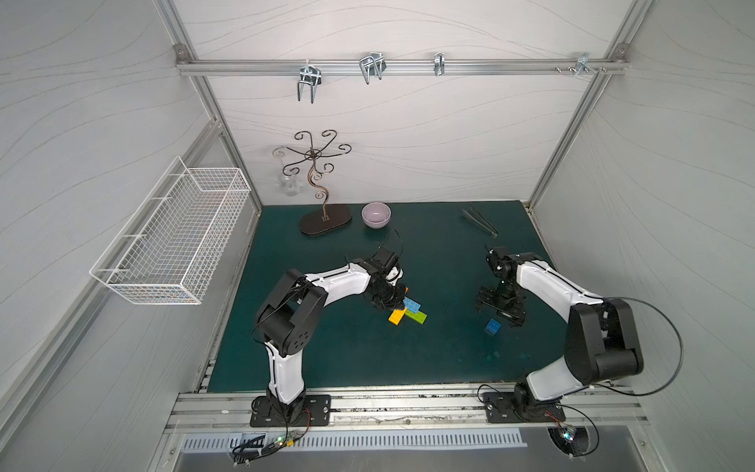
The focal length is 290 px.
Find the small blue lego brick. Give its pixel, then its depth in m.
(493, 326), 0.886 m
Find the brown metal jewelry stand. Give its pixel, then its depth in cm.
(315, 224), 114.3 cm
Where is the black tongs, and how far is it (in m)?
(487, 226), 1.154 m
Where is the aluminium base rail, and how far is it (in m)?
(459, 408), 0.772 m
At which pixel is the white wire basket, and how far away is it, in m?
(201, 211), 0.777 m
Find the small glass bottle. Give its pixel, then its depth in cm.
(290, 184), 99.6 cm
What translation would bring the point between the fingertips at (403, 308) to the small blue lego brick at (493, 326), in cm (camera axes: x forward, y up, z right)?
-2.3, -4.8, 27.5
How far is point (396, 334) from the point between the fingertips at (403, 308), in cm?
8.2
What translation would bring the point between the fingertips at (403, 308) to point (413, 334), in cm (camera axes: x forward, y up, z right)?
-1.7, -7.7, 2.9
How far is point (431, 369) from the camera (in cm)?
81.8
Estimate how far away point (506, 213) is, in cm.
120.8
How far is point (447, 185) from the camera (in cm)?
121.3
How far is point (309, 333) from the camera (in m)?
0.52
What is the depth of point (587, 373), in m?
0.46
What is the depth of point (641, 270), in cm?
75.2
